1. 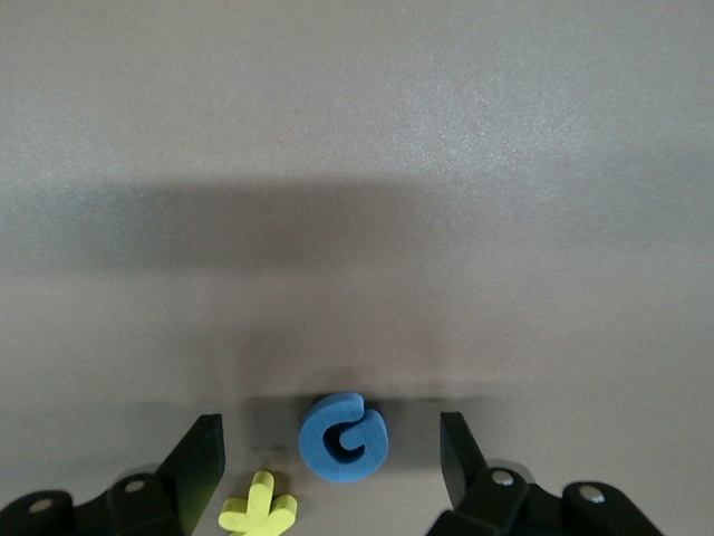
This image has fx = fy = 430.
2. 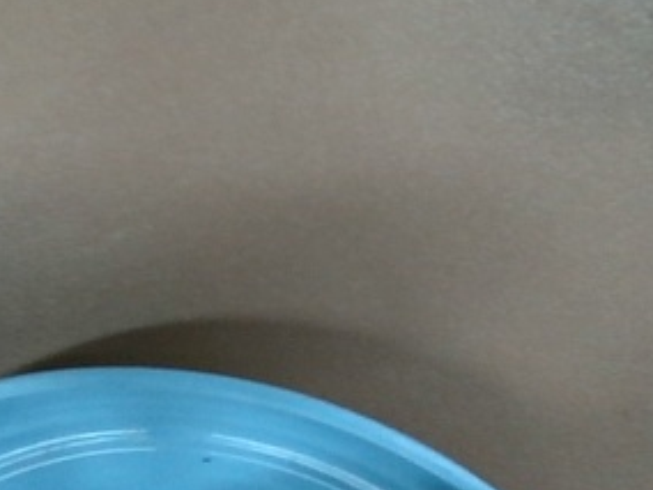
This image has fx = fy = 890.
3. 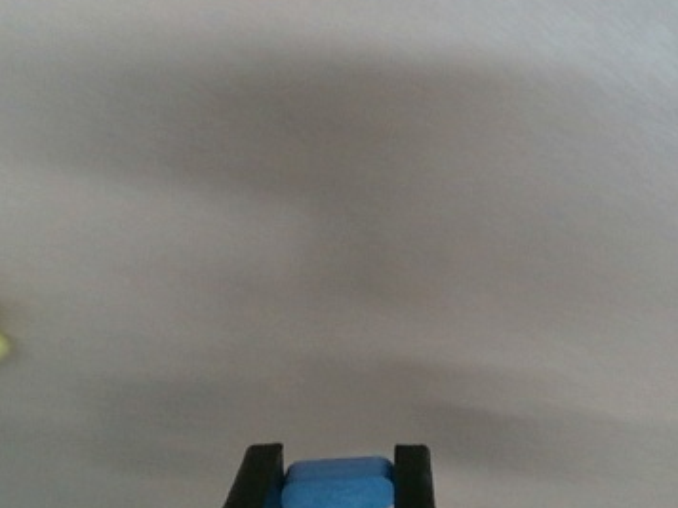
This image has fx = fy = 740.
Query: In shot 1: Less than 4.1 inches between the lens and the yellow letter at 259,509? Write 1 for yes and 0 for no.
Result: 0
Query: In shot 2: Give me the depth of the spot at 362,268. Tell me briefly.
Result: Around 6 inches.
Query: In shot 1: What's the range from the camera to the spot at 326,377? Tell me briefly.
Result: 6 inches or so.
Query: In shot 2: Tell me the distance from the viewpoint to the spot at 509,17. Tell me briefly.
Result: The depth is 6 inches.
